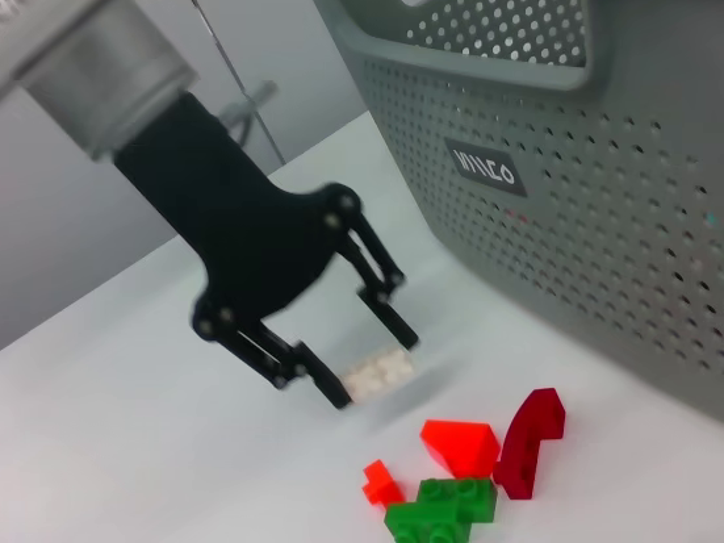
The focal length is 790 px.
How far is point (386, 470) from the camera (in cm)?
36.3
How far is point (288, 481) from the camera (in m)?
0.404
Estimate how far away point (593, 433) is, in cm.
34.0
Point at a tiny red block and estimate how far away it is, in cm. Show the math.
Pixel: (380, 489)
Opposite edges: (367, 468), (391, 504)
Apparent size = √((391 − 367)² + (504 − 468)²) = 43 px
True size ≈ 1.9 cm
Distance = focal length × true size ÷ apparent size = 790 × 1.9 ÷ 43 = 34.9 cm
